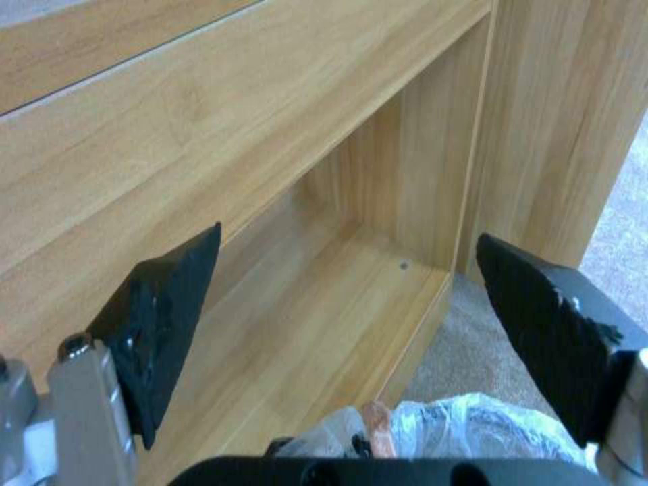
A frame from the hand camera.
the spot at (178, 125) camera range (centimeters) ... 17
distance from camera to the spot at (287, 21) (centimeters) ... 20
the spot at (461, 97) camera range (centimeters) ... 44
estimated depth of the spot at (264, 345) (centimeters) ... 49
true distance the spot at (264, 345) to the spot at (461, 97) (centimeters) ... 38
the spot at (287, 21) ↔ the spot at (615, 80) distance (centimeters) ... 43
